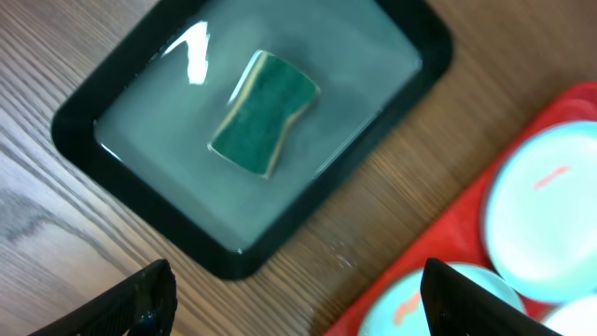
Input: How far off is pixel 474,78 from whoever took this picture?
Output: The depth is 0.288 m.
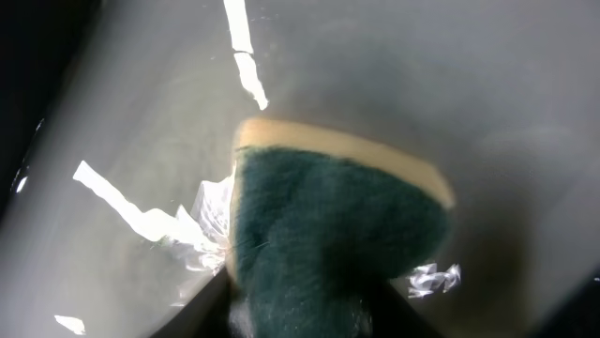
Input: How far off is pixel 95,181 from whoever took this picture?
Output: The depth is 0.101 m.
